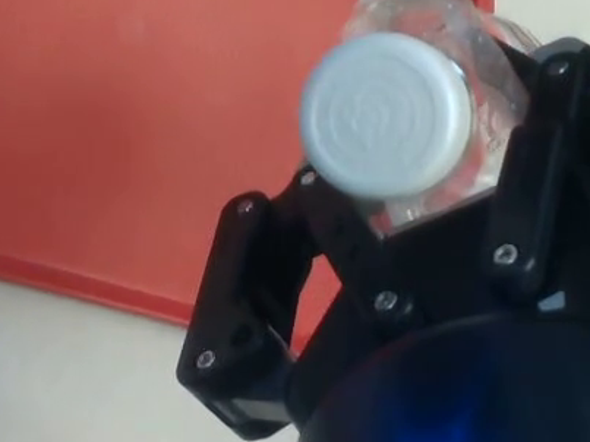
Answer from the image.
### Tell me if the spot at (297, 8) is beyond 1 meter from the camera.
No.

### closest to cam between the spot at (217, 373) and the spot at (13, 66)?
The spot at (217, 373).

### State how much farther from the camera the tray at pixel (73, 54) is than the spot at (371, 245).
0.259 meters.

### please estimate depth for the spot at (122, 311)
0.435 meters.

### what is distance of the spot at (43, 44) to the camera
0.411 meters.

### how far the tray at pixel (73, 54) from the spot at (297, 8)
0.120 meters.

### How long would a straight line from the spot at (43, 44) to the spot at (13, 66) be?
0.017 meters.

